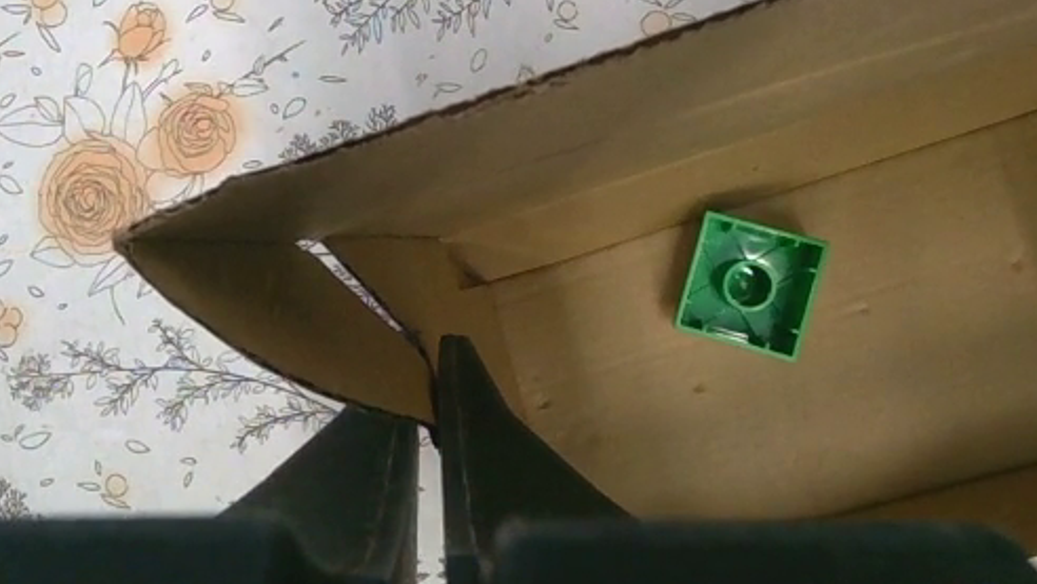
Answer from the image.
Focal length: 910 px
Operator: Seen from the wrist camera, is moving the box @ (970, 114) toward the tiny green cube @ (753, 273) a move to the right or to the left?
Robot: left
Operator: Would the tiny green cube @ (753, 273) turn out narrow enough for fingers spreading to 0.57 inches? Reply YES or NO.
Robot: NO
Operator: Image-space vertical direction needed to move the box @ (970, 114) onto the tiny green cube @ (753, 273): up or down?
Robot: down
